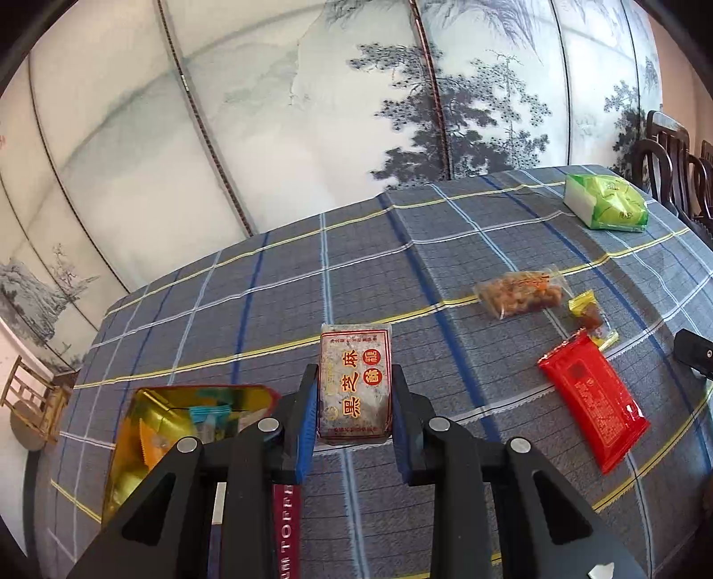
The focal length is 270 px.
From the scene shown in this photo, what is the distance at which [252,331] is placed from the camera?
0.295 m

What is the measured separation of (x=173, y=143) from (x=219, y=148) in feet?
0.395

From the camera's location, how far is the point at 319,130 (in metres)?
0.488

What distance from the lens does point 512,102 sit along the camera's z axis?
1.522 feet

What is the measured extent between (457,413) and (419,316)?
10.2cm

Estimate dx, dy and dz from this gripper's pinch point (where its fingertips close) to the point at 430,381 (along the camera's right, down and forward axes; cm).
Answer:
(5.9, 2.7, 7.4)

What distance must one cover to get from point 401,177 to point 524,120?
39.9 centimetres

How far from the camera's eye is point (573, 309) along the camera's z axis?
0.187 meters

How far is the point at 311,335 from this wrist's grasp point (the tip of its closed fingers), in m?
0.146

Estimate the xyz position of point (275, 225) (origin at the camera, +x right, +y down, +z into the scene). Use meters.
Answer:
(-0.193, -0.187, 0.629)

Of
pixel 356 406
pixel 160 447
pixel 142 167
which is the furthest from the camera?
pixel 142 167

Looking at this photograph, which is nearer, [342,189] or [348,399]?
[348,399]

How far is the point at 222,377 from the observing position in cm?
25.8

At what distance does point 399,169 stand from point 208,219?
471 mm

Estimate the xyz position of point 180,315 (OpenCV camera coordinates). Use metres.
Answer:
(-0.269, 0.020, 0.362)

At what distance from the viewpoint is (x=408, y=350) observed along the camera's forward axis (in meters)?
0.230

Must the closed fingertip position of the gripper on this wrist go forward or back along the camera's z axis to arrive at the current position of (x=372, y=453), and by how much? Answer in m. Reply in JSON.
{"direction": "forward", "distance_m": 0.044}

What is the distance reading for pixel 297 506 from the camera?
14.9 centimetres

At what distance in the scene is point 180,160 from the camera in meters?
0.467

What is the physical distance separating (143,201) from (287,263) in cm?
49.5

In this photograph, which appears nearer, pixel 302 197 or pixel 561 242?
pixel 561 242

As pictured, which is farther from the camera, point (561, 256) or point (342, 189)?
point (342, 189)

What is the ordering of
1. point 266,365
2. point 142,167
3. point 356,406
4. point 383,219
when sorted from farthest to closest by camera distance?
point 142,167, point 383,219, point 266,365, point 356,406

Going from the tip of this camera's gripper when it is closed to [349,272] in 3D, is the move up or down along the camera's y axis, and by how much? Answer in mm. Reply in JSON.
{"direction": "up", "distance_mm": 71}

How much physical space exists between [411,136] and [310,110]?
22.5cm

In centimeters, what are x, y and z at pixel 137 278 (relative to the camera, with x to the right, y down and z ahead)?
(-66.1, -7.4, 64.3)

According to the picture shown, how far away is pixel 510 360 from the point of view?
194mm
